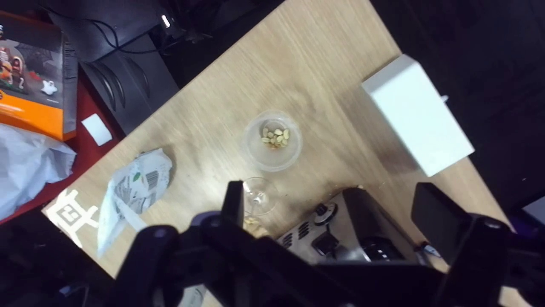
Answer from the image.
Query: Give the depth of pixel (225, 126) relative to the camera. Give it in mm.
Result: approximately 551 mm
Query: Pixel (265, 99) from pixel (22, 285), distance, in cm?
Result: approximately 125.7 cm
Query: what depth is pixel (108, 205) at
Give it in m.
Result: approximately 0.418 m
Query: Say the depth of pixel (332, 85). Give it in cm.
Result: approximately 51.5 cm
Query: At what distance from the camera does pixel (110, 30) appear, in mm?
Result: approximately 480 mm
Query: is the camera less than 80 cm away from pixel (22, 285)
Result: no
